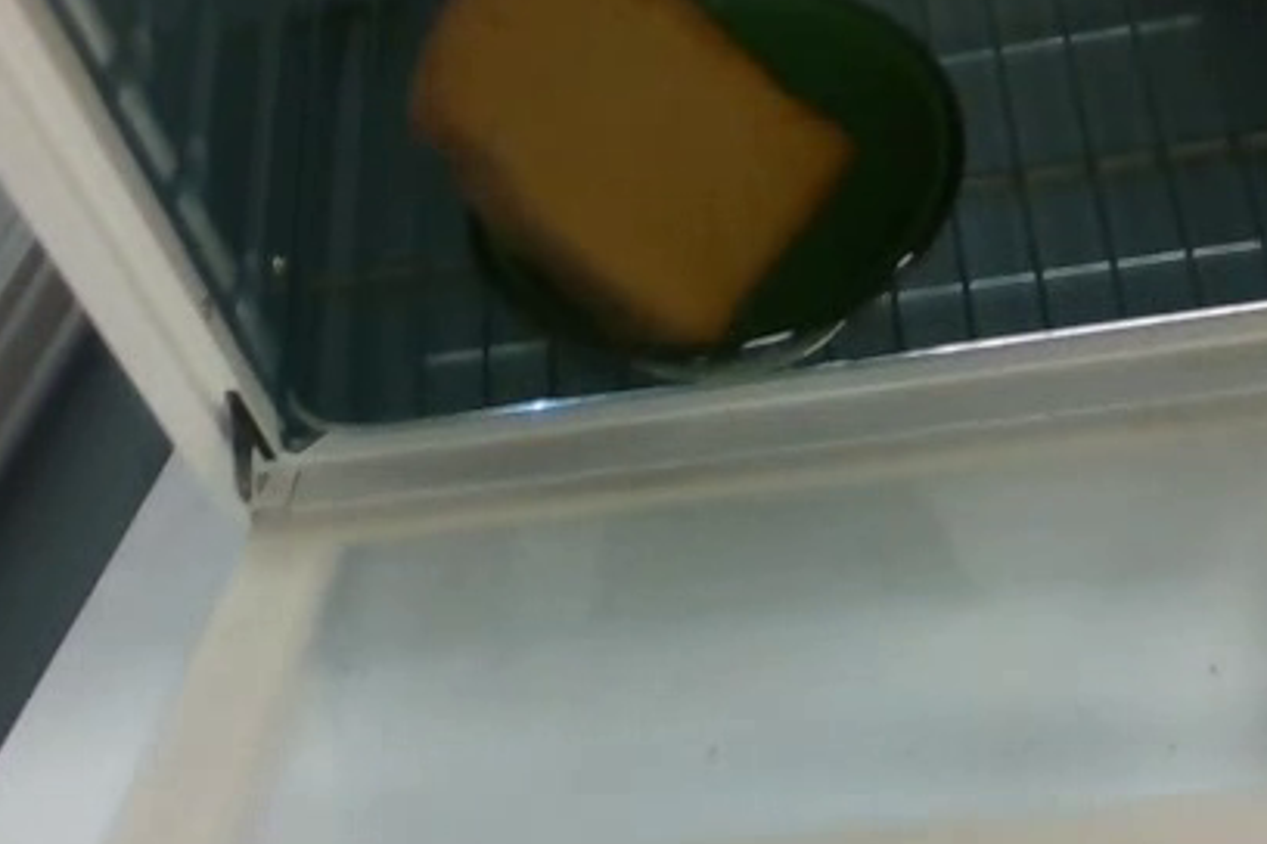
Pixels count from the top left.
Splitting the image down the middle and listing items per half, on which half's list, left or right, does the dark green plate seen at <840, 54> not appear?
Left

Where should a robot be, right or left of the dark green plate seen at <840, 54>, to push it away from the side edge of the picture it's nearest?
Right

